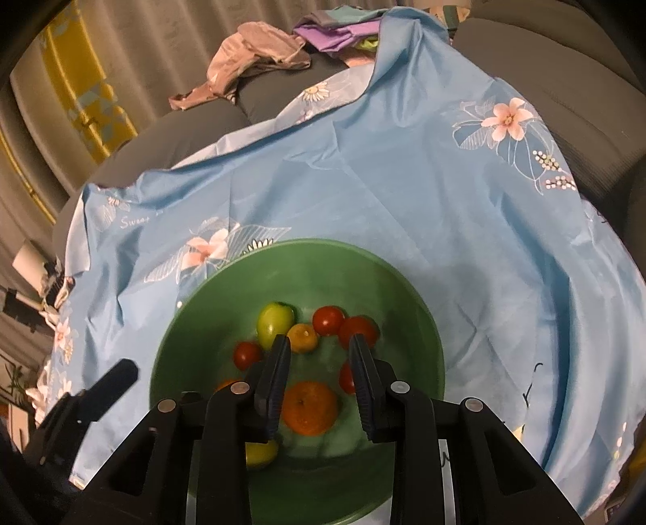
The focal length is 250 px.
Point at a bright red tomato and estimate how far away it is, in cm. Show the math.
Location: (328, 318)
Endpoints: (328, 305), (328, 335)
Size in the image = 335 - 305 = 30 px
True size ≈ 2.6 cm
Distance from the camera = focal length · true size / size in the image = 250 · 2.6 / 30 = 21.7 cm
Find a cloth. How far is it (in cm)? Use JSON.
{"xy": [422, 170], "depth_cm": 33.7}
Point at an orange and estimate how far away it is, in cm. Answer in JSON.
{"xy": [310, 410], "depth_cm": 15.3}
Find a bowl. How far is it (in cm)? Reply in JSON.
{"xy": [330, 478], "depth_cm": 13.8}
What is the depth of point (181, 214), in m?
0.456
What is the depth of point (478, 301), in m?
0.192
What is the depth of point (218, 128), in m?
0.472
